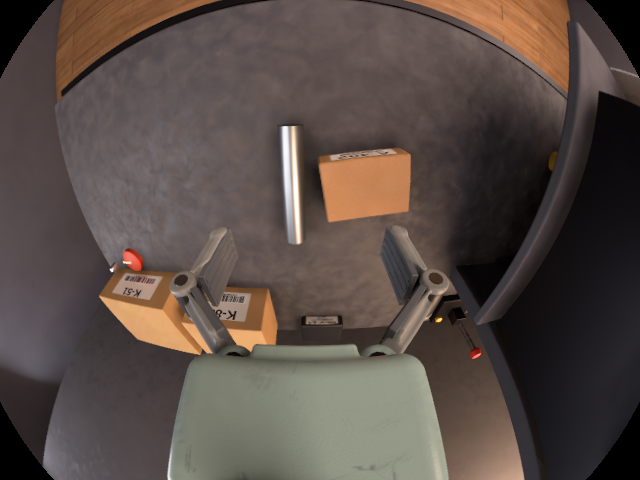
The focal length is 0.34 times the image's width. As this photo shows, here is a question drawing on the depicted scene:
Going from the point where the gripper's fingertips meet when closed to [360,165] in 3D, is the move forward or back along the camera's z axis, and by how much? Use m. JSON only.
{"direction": "forward", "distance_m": 0.243}

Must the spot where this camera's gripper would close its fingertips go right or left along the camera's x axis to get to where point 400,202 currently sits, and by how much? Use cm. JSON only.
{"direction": "right", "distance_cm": 17.6}

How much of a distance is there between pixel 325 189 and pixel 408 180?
0.552ft

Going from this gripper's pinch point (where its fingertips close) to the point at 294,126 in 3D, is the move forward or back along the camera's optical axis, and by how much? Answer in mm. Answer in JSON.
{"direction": "forward", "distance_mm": 208}

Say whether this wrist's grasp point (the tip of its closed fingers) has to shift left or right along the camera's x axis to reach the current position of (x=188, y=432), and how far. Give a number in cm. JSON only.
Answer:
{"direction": "left", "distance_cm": 2.4}

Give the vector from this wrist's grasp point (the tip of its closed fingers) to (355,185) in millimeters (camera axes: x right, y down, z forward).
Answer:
(76, -106, 267)

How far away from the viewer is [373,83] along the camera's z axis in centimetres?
33.3

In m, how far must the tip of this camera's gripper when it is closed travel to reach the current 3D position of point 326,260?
0.462

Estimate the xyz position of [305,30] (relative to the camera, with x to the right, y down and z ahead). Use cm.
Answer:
(-2.7, -38.8, 26.6)

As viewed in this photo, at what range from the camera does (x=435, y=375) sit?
78.0cm

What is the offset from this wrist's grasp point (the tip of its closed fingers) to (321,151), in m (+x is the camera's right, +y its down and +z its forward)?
(0.010, -0.183, 0.283)

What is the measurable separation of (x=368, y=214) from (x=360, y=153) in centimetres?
12.7

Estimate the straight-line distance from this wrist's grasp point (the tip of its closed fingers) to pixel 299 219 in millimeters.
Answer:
330

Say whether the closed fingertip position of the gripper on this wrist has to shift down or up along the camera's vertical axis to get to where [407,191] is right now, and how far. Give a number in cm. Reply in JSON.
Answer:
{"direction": "up", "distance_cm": 10.0}

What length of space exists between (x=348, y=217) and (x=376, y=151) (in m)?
0.149

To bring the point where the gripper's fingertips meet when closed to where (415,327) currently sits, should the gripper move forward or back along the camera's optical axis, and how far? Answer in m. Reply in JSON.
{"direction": "back", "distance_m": 0.057}

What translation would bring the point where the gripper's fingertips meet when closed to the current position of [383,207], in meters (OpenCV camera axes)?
(0.139, -0.068, 0.297)

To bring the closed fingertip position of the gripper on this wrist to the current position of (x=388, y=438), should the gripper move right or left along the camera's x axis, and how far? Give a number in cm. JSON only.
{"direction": "right", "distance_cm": 2.3}

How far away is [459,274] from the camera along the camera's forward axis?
1.987ft

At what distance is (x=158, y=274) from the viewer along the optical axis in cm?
59.7
